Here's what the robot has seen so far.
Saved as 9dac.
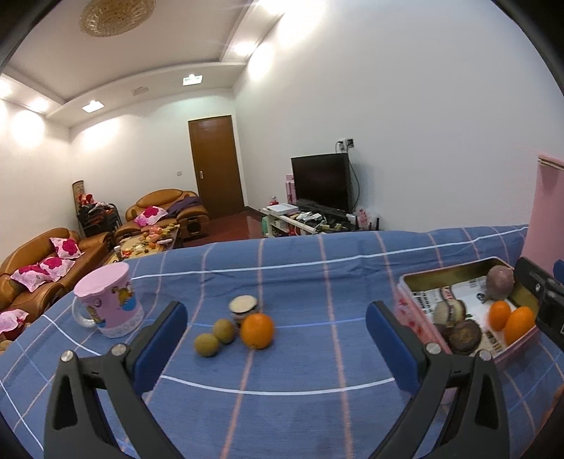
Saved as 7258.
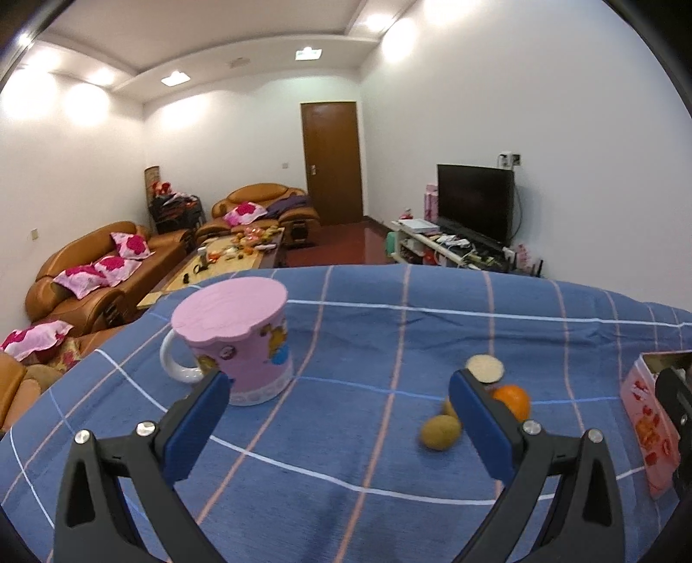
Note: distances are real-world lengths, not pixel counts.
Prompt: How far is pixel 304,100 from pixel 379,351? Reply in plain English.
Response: Somewhere around 440.2cm.

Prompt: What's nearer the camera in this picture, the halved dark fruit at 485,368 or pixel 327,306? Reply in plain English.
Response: It looks like the halved dark fruit at 485,368 is nearer.

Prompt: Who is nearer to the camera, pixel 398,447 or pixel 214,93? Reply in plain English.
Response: That's pixel 398,447.

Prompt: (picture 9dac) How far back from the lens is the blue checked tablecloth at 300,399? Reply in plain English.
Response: Roughly 14.7cm from the viewpoint.

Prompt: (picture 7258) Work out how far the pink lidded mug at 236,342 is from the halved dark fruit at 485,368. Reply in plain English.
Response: About 19.3cm apart.

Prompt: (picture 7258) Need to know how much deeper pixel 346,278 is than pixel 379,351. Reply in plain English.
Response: Depth difference is 4.6cm.

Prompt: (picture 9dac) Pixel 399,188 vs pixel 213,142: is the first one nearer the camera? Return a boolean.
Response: True

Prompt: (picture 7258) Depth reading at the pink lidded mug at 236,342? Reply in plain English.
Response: The pink lidded mug at 236,342 sits about 17.4cm away.

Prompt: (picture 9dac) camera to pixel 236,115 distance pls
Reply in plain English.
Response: It's roughly 380.9cm from the lens.

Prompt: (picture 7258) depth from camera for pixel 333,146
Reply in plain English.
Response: Somewhere near 371.2cm.

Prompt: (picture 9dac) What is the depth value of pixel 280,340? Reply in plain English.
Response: Roughly 22.1cm.

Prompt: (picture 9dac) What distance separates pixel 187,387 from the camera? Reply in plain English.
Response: Depth: 16.2cm.

